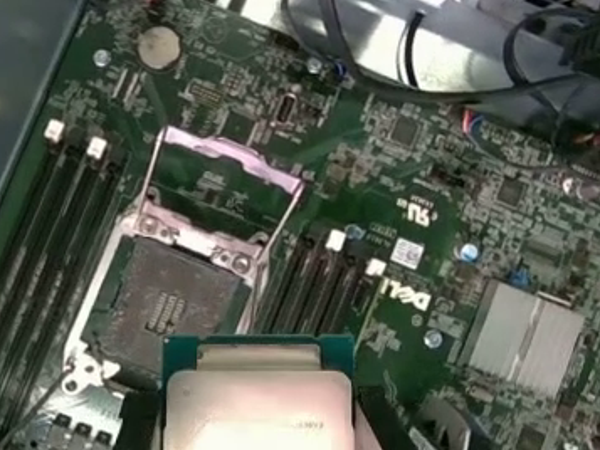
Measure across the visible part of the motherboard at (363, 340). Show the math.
Physical size ≈ 30.1 cm
Edge pixels: (1, 201), (599, 432)
Size in the image = √((599 − 1)² + (432 − 201)²) = 641 px
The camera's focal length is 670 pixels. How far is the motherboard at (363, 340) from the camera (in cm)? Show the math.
Depth = focal length × physical size / size in the image = 670 × 30.1 / 641 = 31.5 cm
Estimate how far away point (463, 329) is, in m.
0.314
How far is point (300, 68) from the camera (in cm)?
31.9
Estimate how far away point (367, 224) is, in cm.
31.5
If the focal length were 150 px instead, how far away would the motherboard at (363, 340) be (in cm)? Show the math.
Depth = focal length × physical size / size in the image = 150 × 30.1 / 641 = 7.0 cm
